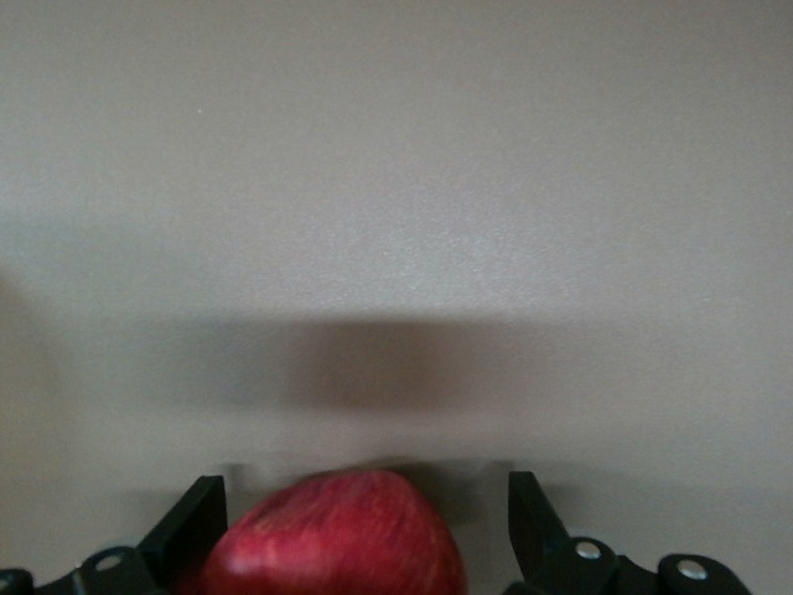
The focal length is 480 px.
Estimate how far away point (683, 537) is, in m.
0.152
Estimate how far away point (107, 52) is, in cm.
15.7
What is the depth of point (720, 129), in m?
0.152
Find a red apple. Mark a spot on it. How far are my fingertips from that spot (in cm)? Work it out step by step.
Where the fingertips would meet: at (370, 484), depth ≈ 16.4 cm
Red apple: at (359, 532), depth ≈ 11.3 cm
Forward = object depth - fingertip depth = 11.3 - 16.4 = -5.1 cm
Right of the fingertips ≈ 0.1 cm
Down from the fingertips ≈ -0.8 cm
Straight-line distance = √(forward² + right² + down²) = √((-5.1)² + 0.1² + (-0.8)²) = 5.2 cm
